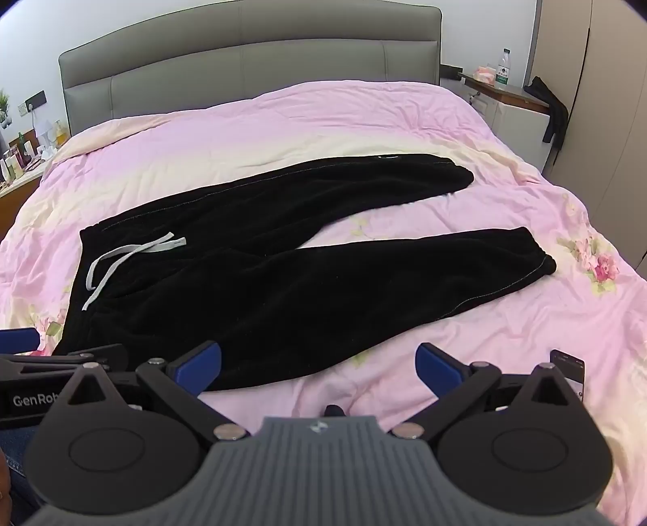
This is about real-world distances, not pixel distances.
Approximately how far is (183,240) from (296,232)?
0.670ft

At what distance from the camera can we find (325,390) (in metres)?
0.365

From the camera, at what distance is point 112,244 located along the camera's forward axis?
48.8 centimetres

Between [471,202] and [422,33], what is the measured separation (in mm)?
1033

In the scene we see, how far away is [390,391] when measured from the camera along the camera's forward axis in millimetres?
366

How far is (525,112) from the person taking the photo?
1163 millimetres

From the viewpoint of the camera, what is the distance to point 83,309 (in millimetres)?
384

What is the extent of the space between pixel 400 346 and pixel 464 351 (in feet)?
0.332

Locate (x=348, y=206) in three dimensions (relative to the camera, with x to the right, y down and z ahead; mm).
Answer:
(47, -128, 578)

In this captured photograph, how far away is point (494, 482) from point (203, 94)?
1.330 m

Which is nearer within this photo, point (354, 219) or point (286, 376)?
point (286, 376)

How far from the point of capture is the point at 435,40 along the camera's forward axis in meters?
1.056

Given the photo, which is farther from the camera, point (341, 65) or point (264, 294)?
point (341, 65)

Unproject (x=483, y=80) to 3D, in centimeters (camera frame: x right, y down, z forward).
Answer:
(79.4, -96.3, 114.4)

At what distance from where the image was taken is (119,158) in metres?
0.729

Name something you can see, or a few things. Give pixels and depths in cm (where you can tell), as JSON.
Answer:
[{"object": "bedspread", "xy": [445, 331], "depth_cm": 42.2}, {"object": "phone", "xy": [567, 371]}]

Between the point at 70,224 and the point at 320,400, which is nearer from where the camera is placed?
the point at 320,400

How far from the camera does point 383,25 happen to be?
99.5 cm
